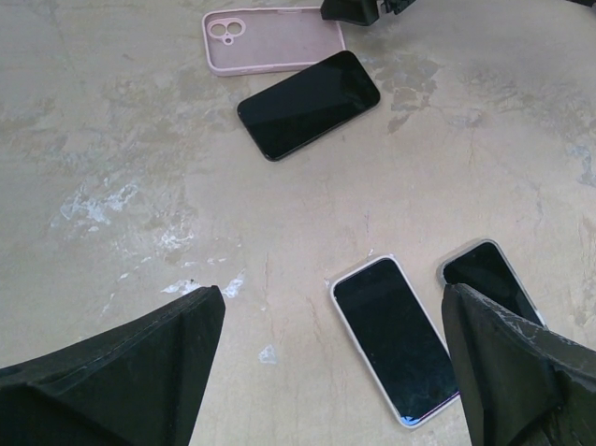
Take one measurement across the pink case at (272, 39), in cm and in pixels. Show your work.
Physical span ≈ 15.4 cm
Edges: (205, 44), (341, 34)
Apparent span = √((341 - 205)² + (44 - 34)²) = 136 px
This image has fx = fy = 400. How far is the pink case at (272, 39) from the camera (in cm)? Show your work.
Depth = focal length × physical span / apparent span = 400 × 15.4 / 136 = 45.3 cm
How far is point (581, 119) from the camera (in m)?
0.504
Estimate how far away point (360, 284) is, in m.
0.384
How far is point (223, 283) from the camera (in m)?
0.371
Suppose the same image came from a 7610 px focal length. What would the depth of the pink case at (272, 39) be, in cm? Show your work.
Depth = focal length × physical span / apparent span = 7610 × 15.4 / 136 = 861.7 cm
